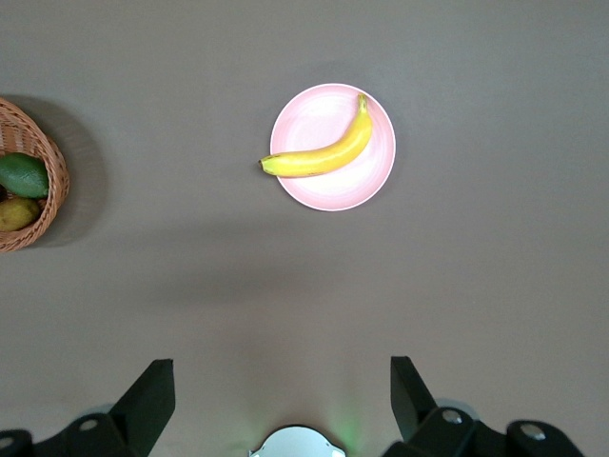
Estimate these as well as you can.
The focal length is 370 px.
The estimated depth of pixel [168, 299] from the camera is 66 cm.
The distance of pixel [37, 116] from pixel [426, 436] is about 74 cm.
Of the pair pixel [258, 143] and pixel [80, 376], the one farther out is pixel [80, 376].
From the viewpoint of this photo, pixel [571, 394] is 69 cm away.
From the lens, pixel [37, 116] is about 60 cm away.
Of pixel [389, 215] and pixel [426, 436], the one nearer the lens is pixel [426, 436].
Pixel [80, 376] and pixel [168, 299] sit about 24 cm from each other.
